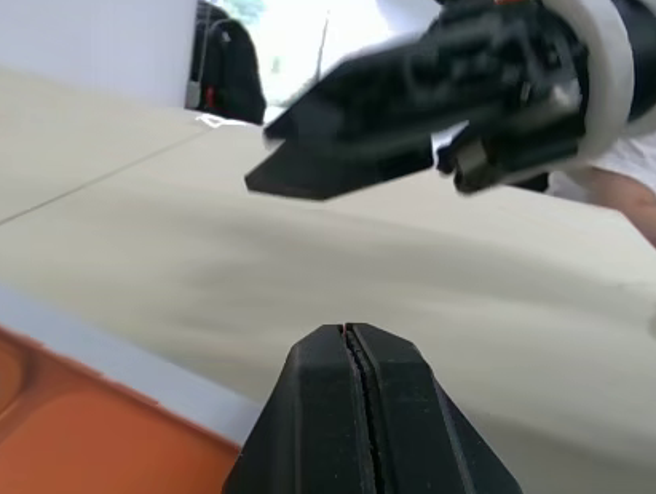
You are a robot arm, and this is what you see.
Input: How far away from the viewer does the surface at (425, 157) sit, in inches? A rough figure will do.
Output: about 8 inches
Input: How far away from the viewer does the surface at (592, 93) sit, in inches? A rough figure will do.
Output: about 8 inches
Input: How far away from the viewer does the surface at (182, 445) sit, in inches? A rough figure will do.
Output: about 4 inches
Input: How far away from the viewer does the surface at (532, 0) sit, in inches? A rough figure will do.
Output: about 8 inches
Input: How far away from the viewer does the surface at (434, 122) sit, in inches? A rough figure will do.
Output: about 7 inches
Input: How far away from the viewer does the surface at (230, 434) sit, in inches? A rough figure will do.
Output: about 4 inches
